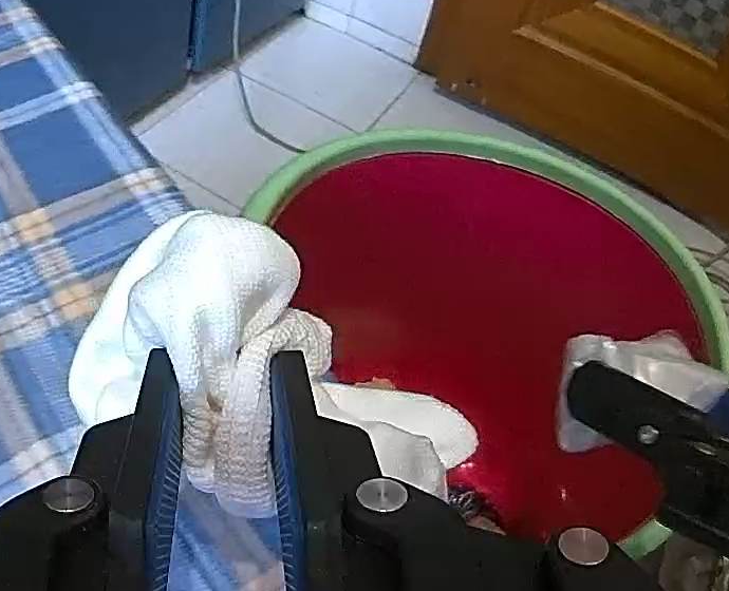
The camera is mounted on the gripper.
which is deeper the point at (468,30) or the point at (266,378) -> the point at (468,30)
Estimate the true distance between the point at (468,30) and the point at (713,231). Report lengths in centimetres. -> 66.7 cm
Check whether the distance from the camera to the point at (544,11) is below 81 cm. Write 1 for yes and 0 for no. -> 0
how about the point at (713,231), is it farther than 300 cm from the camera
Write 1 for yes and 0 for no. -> 0
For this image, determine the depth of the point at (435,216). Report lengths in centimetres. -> 38.2 cm
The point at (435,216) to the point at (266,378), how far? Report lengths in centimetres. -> 28.1 cm
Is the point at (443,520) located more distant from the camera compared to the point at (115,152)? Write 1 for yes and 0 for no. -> 0
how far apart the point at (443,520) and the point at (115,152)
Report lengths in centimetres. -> 22.4 cm
